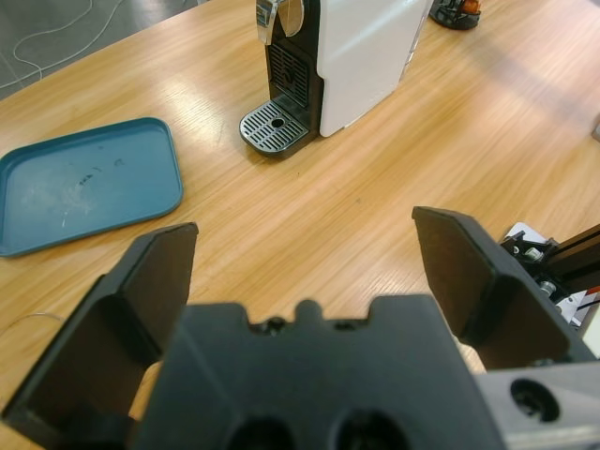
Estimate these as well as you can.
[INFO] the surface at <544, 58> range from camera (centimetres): 53
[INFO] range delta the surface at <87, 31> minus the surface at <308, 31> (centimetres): 142
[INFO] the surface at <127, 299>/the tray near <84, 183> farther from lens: tray near <84, 183>
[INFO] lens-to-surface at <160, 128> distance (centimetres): 41
